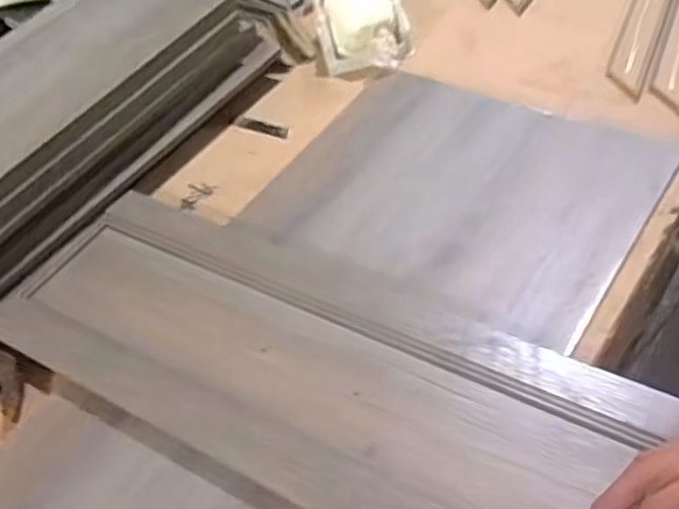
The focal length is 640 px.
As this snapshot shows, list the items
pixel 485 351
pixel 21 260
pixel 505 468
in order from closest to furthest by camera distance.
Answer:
pixel 505 468 → pixel 485 351 → pixel 21 260

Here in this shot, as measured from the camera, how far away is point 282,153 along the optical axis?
75.6 cm

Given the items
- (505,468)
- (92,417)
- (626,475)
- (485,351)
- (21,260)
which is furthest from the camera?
(21,260)

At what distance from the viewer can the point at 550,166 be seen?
638mm

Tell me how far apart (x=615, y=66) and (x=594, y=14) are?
0.395 ft

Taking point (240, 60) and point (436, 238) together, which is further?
point (240, 60)

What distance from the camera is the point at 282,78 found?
0.852m

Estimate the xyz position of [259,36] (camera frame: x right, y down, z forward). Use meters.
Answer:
(-0.091, -0.259, 0.843)

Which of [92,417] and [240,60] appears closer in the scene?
[92,417]

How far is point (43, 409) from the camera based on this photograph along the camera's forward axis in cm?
58.0

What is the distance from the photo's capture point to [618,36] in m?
0.776

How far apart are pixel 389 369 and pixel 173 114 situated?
399 mm

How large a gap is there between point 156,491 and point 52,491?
84mm

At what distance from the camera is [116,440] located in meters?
0.541

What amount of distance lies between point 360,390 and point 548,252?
0.216m

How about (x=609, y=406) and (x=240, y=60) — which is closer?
(x=609, y=406)

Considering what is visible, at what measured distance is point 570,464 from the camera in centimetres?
43.0

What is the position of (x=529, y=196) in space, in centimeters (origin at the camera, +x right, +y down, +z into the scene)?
(18.6, -5.6, 61.9)

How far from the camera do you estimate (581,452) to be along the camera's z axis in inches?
17.01

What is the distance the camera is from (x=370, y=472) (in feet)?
1.505

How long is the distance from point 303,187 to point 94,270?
0.722ft

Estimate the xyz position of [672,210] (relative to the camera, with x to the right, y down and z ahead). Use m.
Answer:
(0.319, -0.043, 0.588)
